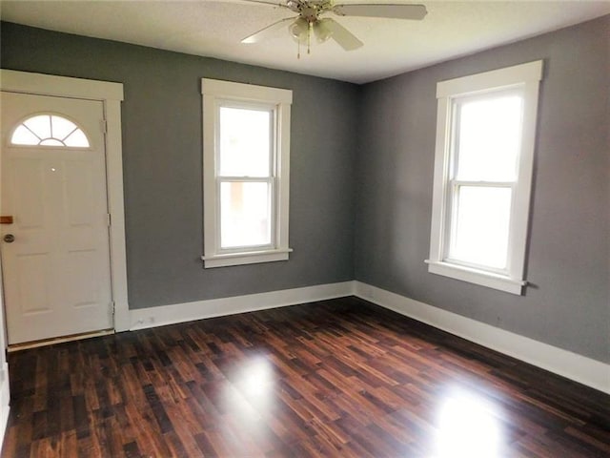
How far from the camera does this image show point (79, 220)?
11.0 ft

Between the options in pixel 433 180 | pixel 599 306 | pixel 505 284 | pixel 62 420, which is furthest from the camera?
pixel 433 180

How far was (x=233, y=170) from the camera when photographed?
4.09 m

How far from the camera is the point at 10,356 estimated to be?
3.08m

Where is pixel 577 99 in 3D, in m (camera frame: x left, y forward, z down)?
(-1.92, 2.82, -0.91)

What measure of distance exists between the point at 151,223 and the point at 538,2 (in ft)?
11.0

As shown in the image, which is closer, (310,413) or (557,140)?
(310,413)

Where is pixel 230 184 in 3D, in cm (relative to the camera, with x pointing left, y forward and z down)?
(76, 408, -45)

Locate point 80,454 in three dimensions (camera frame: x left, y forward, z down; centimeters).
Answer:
(114, 203, 114)

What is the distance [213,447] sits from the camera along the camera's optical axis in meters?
2.11

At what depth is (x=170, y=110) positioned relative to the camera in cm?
363

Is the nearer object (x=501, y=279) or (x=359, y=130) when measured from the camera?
(x=501, y=279)

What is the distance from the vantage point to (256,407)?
8.13ft

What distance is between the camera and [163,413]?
7.85 feet

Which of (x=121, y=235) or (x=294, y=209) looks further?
(x=294, y=209)

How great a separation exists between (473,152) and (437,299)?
1.43 m

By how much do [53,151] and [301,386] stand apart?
8.70ft

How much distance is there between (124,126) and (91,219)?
0.85 metres

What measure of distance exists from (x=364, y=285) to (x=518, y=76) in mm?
2710

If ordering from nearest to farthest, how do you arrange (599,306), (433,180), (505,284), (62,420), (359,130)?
(62,420) → (599,306) → (505,284) → (433,180) → (359,130)

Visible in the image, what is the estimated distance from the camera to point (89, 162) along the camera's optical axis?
333 cm

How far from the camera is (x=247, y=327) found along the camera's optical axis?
3795 millimetres

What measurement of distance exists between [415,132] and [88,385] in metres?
3.55
